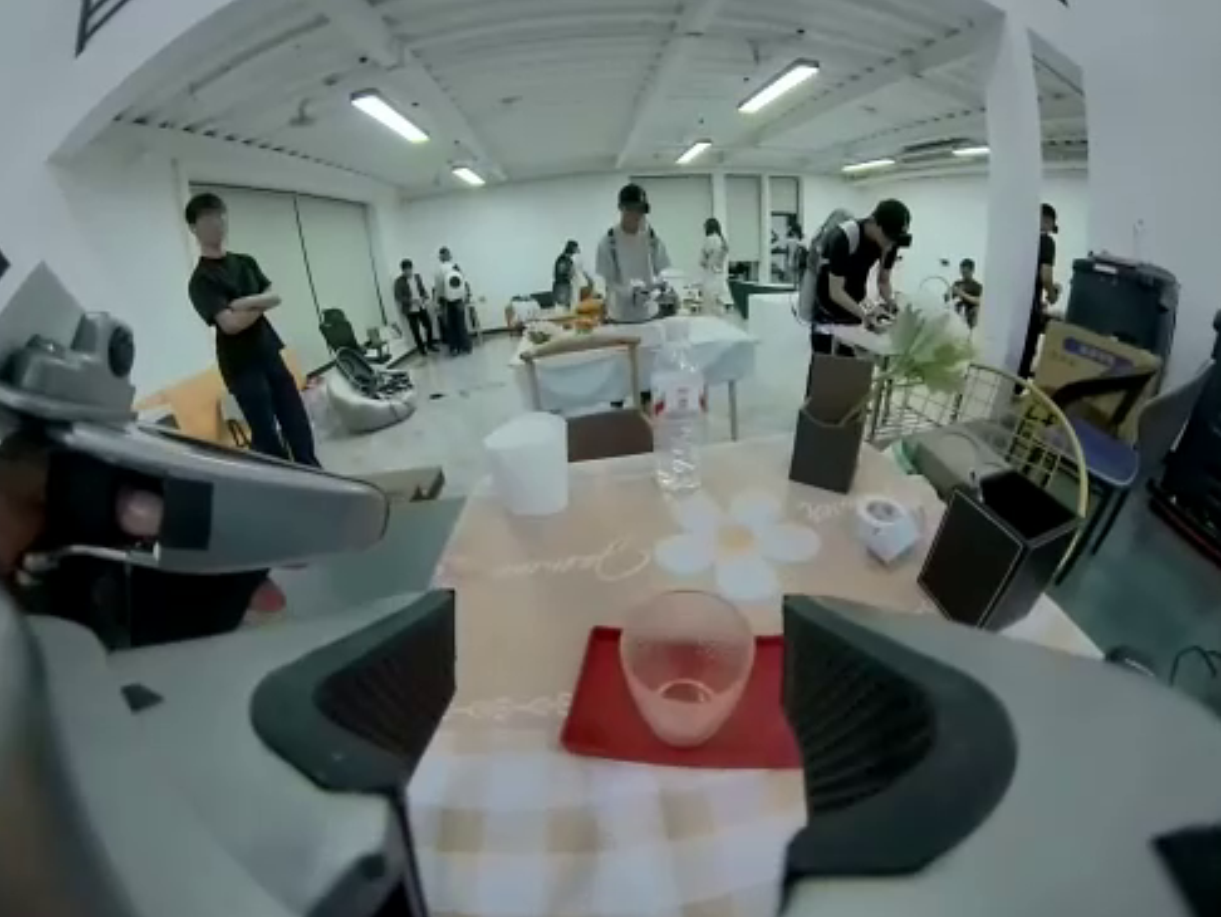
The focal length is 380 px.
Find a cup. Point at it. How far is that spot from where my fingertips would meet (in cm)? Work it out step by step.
Where the fingertips would meet: at (589, 583), depth ≈ 10.7 cm
Cup: at (526, 455), depth ≈ 44.4 cm
Forward = object depth - fingertip depth = 44.4 - 10.7 = 33.7 cm
Right of the fingertips ≈ -9.7 cm
Down from the fingertips ≈ 0.8 cm
Total distance = sqrt(forward^2 + right^2 + down^2) = sqrt(33.7^2 + (-9.7)^2 + 0.8^2) = 35.1 cm
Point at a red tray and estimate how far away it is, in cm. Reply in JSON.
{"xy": [604, 727], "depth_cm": 22.1}
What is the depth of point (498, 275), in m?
4.986
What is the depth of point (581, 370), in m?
1.944
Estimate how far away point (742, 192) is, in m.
4.707
